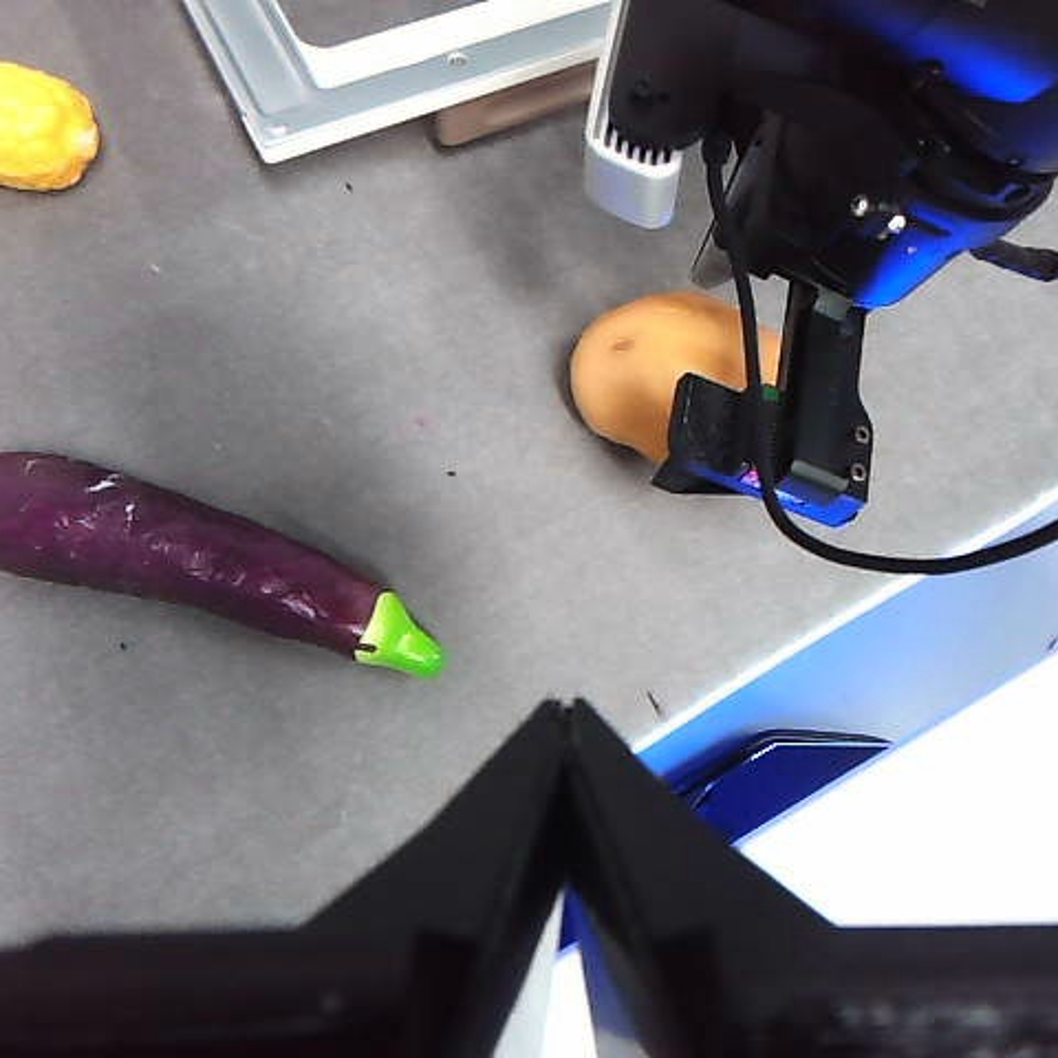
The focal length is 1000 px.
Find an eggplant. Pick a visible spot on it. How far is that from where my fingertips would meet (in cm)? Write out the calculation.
Where the fingertips would meet: at (571, 770), depth ≈ 12.3 cm
Eggplant: at (184, 549), depth ≈ 31.9 cm
Forward = object depth − fingertip depth = 31.9 − 12.3 = 19.6 cm
Right of the fingertips ≈ -12.1 cm
Down from the fingertips ≈ -2.3 cm
Total distance = √(forward² + right² + down²) = √(19.6² + (-12.1)² + (-2.3)²) = 23.1 cm
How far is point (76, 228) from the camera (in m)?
0.400
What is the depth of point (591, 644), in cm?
37.1
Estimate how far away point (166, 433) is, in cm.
37.7
